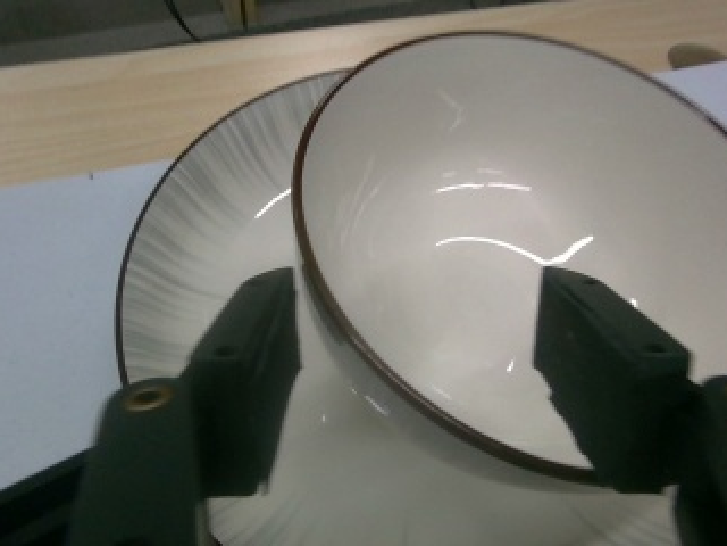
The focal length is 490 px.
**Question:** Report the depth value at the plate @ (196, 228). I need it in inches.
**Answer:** It's roughly 6.1 in from the lens.

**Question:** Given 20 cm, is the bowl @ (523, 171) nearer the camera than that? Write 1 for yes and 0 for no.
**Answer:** 1

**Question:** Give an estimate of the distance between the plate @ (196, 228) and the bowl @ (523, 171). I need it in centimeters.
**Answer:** It's about 10.4 cm.

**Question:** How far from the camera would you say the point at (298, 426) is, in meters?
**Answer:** It's roughly 0.142 m from the lens.

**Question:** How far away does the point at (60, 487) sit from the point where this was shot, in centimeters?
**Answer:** It's 5.9 cm away.

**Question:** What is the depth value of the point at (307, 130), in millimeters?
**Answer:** 110 mm or so.

